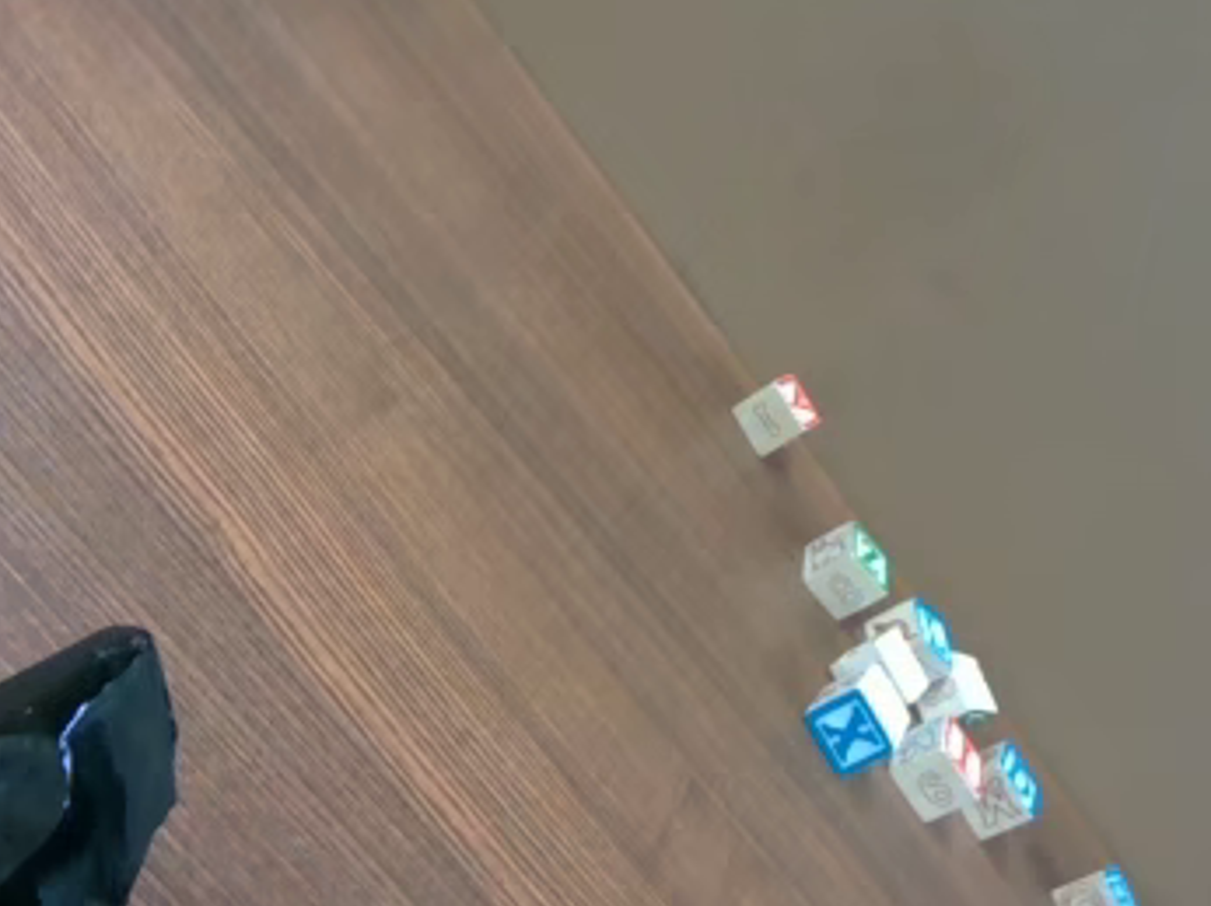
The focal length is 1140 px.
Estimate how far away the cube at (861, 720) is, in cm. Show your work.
Actual size ≈ 3.9 cm
Opposite edges: (819, 747), (899, 697)
Apparent size = √((899 − 819)² + (747 − 697)²) = 94 px
Depth = focal length × actual size ÷ apparent size = 1140 × 3.9 ÷ 94 = 47.3 cm
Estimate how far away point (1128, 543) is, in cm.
63.0
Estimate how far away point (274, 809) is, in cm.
25.4
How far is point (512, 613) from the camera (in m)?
0.362
